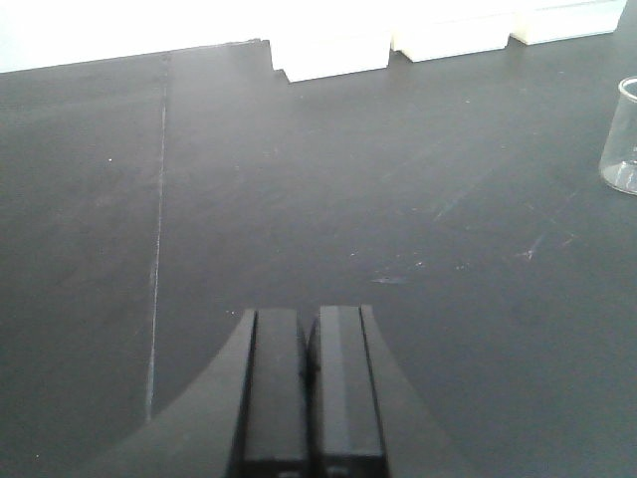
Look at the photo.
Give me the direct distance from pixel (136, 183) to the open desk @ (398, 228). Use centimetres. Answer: 23.7 cm
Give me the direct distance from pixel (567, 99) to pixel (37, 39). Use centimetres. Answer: 68.2 cm
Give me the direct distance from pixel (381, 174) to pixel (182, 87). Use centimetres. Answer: 32.2 cm
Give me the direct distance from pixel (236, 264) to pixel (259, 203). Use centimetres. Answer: 7.4 cm
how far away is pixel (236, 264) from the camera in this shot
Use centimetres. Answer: 34.6 cm
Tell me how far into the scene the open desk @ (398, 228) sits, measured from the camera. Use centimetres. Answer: 36.5 cm
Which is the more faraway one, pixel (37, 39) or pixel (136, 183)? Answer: pixel (37, 39)
